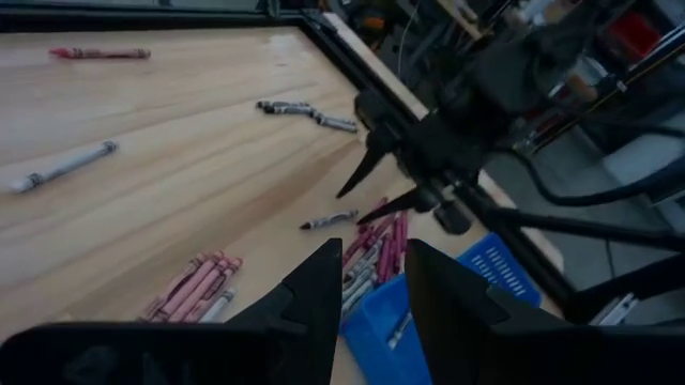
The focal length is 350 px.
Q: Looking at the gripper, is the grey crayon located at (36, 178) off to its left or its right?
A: left
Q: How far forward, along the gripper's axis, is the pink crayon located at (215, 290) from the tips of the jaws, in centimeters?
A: 14.2 centimeters
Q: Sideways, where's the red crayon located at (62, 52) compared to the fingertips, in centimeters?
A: left by 28.0 centimeters
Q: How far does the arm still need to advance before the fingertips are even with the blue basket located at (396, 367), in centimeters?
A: 11.9 centimeters
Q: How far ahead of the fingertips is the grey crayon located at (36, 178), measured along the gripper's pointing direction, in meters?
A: 0.145 meters
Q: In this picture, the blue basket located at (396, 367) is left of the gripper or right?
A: right
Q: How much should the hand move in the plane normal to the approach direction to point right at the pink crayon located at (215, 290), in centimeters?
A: left by 11.6 centimeters / down by 11.4 centimeters
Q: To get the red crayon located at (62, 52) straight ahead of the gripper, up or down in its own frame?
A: up
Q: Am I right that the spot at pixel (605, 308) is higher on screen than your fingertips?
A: no
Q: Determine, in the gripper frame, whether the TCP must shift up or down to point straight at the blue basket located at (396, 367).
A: down
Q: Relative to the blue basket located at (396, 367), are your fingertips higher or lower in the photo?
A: higher
